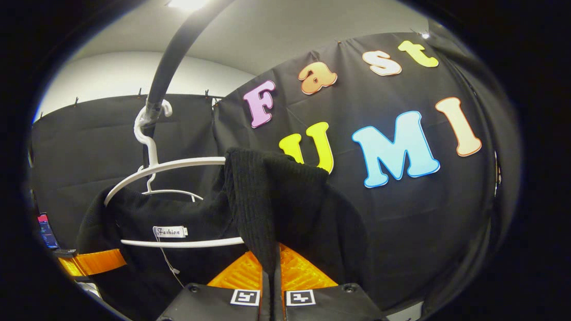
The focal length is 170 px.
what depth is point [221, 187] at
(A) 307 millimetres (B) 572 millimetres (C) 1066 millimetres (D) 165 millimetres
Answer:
(D) 165 millimetres
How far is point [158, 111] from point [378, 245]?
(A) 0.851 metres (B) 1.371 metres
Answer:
(A) 0.851 metres
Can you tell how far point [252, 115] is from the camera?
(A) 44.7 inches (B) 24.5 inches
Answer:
(A) 44.7 inches
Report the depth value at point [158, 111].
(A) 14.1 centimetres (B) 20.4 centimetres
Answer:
(A) 14.1 centimetres
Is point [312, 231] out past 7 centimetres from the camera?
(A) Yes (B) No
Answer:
(A) Yes
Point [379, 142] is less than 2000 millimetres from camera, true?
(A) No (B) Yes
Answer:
(B) Yes
